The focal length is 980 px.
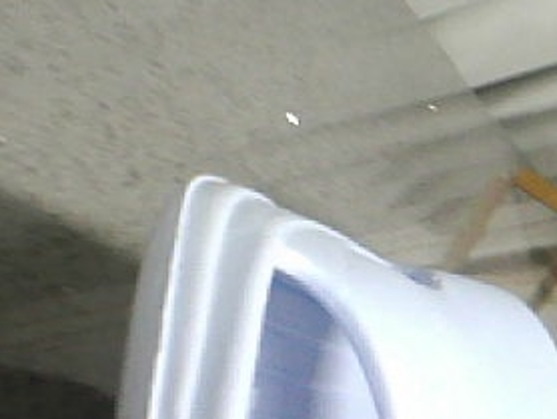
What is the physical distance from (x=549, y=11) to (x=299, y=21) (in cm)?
36.7

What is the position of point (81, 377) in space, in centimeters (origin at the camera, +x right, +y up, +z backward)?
(-5.0, -4.2, -24.4)

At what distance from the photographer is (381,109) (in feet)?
1.93

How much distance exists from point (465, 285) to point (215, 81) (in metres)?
0.20

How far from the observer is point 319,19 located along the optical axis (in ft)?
1.68

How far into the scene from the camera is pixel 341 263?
14.9 cm

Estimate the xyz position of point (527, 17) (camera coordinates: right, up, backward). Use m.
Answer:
(0.187, 0.145, -0.790)

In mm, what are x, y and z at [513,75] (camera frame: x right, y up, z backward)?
(199, 114, -887)

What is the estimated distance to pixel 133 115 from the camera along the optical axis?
301 mm

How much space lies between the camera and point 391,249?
54.8cm

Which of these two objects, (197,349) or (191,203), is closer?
(197,349)

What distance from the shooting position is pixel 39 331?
0.757ft

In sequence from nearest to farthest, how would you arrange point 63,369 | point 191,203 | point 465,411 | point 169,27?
point 191,203, point 465,411, point 63,369, point 169,27

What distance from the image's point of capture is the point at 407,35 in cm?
70.2

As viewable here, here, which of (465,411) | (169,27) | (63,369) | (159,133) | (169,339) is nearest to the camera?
(169,339)

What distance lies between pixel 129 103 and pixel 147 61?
0.077 ft

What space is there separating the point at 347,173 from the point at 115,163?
23.0cm

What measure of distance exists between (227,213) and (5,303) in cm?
11.4

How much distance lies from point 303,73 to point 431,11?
0.993 ft

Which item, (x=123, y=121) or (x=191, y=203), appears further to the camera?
(x=123, y=121)

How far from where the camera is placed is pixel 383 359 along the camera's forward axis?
147mm

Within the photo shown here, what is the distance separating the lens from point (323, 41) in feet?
1.67

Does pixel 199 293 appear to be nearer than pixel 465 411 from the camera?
Yes
